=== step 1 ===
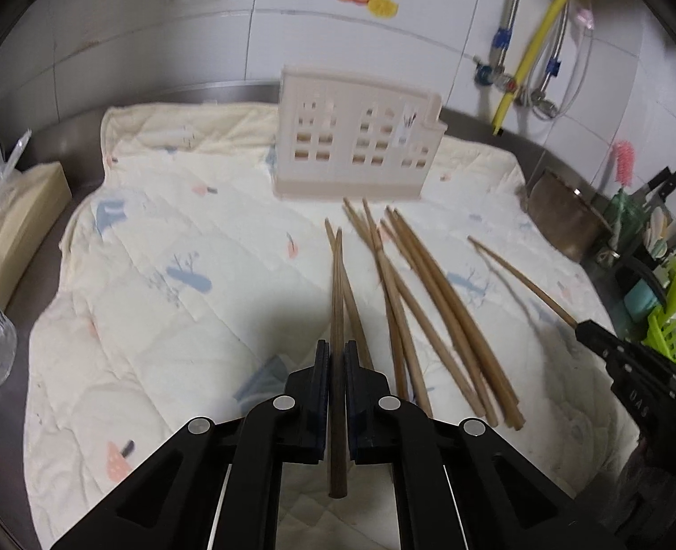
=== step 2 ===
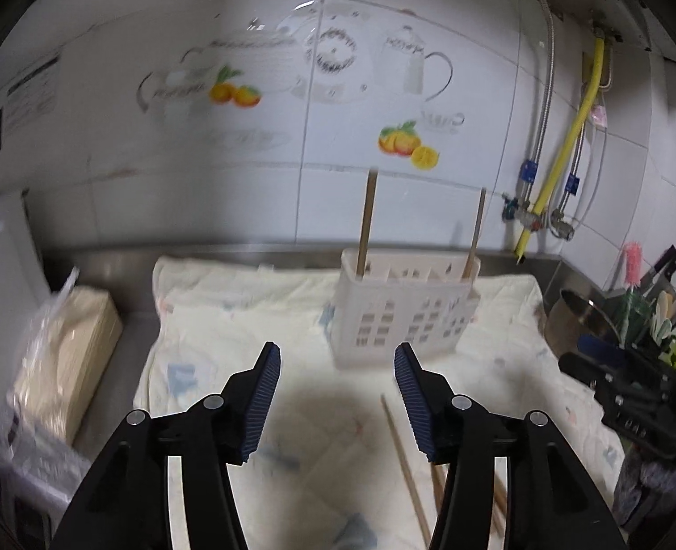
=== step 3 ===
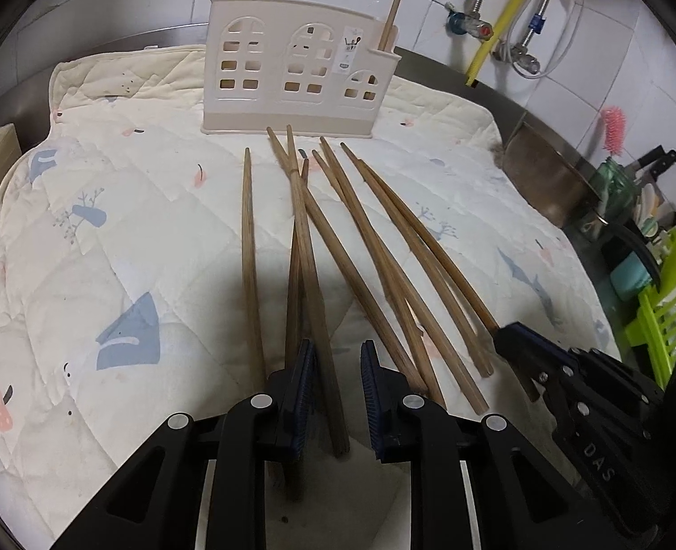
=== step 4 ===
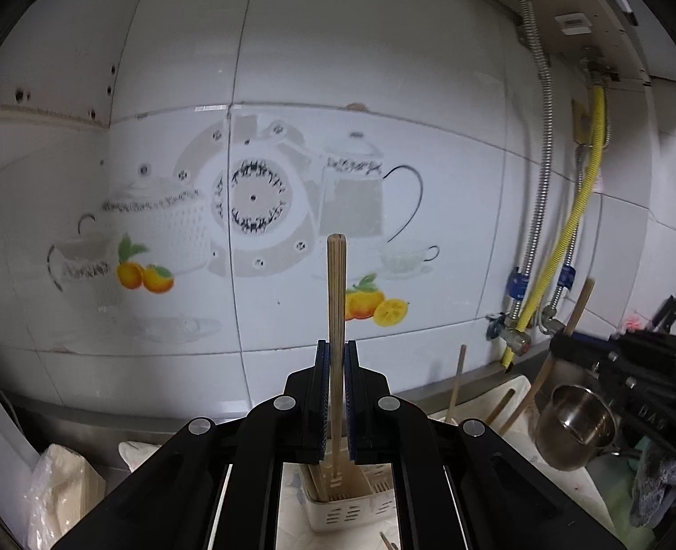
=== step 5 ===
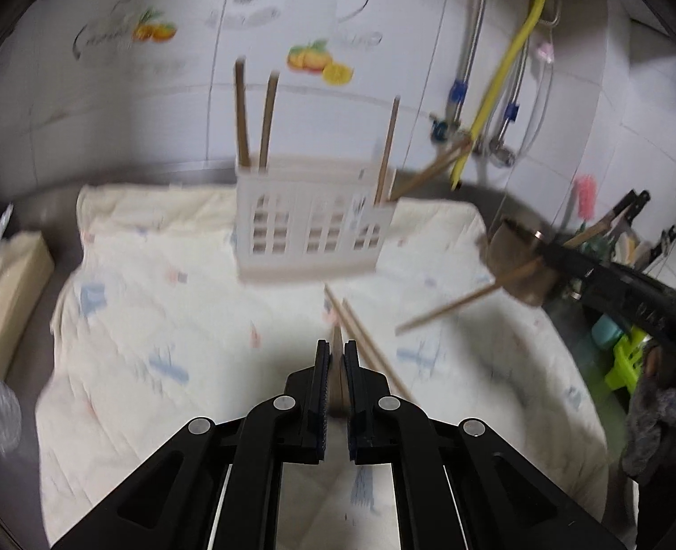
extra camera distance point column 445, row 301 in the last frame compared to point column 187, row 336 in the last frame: 12.0 cm
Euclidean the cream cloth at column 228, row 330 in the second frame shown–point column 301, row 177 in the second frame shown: 23.2 cm
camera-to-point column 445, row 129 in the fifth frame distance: 41.0 cm
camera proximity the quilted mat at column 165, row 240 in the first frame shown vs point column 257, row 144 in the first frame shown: the quilted mat at column 165, row 240 in the first frame shown
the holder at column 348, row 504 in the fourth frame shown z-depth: 19.9 cm
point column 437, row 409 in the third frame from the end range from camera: 7.3 cm
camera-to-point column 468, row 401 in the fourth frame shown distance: 41.3 cm
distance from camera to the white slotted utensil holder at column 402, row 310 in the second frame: 29.4 cm
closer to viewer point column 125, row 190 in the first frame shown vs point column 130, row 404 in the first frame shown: point column 130, row 404 in the first frame shown
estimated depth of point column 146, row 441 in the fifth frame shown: 15.2 cm
